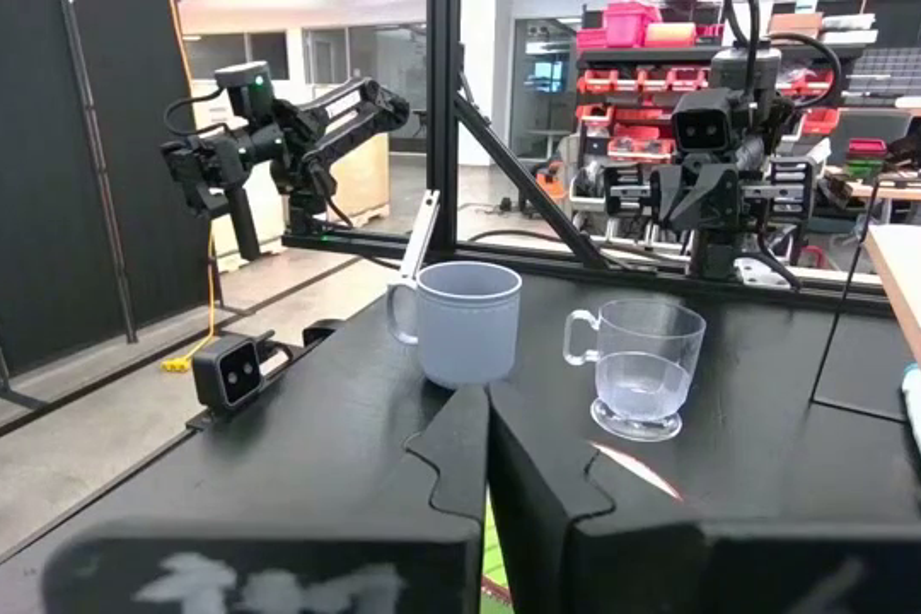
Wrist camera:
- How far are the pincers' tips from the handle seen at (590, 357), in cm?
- 35.3 centimeters, roughly.
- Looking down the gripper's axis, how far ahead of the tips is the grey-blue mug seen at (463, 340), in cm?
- Looks like 30.4 centimeters.
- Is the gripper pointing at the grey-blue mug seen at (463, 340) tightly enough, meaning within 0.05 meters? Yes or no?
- no
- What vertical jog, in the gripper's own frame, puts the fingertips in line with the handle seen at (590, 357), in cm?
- The gripper's vertical error to the handle seen at (590, 357), expressed in its own frame, is 13.3 centimeters down.
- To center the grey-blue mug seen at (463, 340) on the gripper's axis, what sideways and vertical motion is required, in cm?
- It's 1.5 centimeters to the right and 11.8 centimeters down.
